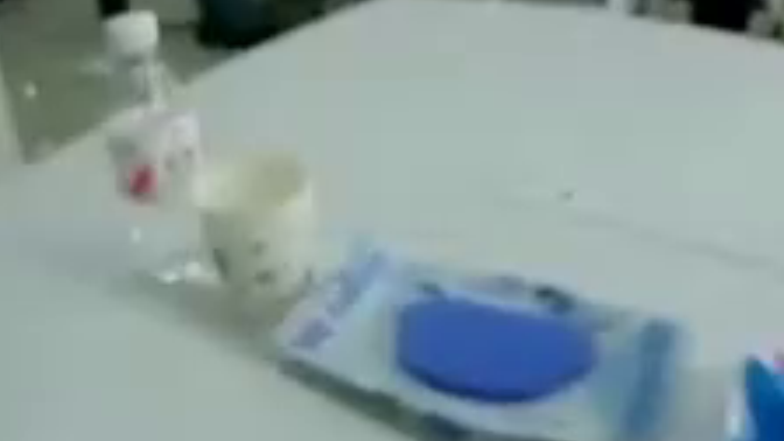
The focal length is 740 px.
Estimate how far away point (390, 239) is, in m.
0.506
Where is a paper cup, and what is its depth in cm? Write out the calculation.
Pixel: (257, 201)
Opposite edges: (203, 244), (317, 225)
Size in the image = √((317 - 203)² + (244 - 225)²) = 116 px
Actual size ≈ 6.6 cm
Depth = focal length × actual size / size in the image = 740 × 6.6 / 116 = 42.1 cm
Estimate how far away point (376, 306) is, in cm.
43.4
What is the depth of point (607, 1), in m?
2.244
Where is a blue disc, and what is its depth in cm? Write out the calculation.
Pixel: (481, 351)
Opposite edges: (398, 336), (587, 370)
Size in the image = √((587 - 398)² + (370 - 336)²) = 192 px
Actual size ≈ 10.2 cm
Depth = focal length × actual size / size in the image = 740 × 10.2 / 192 = 39.3 cm
